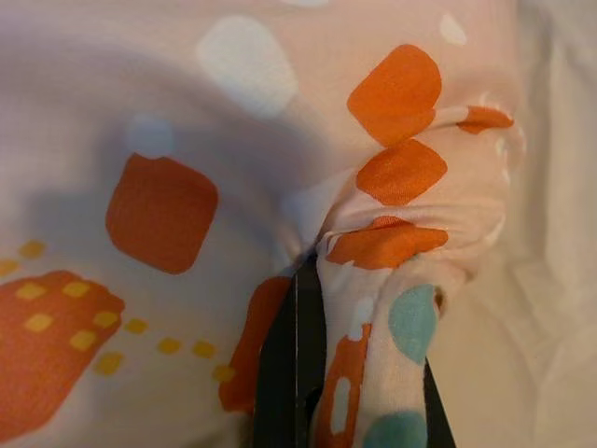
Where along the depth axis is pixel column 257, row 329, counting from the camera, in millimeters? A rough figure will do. 91 mm
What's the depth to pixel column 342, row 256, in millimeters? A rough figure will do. 79 mm
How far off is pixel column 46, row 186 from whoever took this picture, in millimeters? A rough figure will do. 78 mm
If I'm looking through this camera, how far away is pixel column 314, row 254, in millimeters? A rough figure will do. 94 mm
